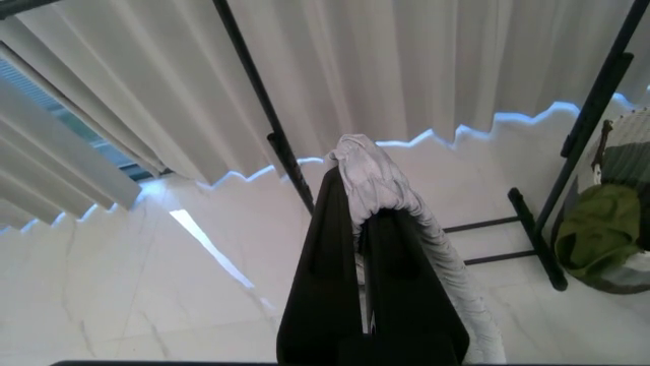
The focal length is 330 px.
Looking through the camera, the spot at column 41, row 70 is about 1264 millimetres away.
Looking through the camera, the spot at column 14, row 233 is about 1910 millimetres away.
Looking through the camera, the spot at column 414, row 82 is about 1342 millimetres away.
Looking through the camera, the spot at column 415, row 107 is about 1443 millimetres away.
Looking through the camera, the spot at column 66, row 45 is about 1176 millimetres away.
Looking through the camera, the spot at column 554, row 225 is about 1145 millimetres away.
